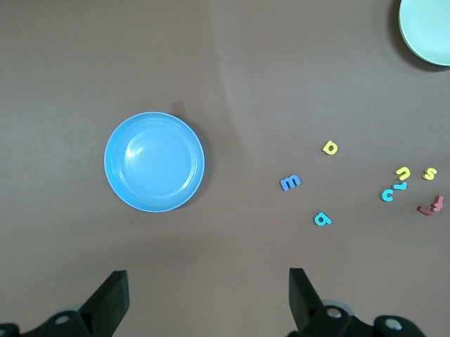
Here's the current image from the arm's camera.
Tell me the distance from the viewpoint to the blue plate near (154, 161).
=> It's roughly 55.3 cm from the lens.
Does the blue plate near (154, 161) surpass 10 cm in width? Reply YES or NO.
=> YES
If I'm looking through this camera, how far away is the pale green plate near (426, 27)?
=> Roughly 52.2 cm from the viewpoint.
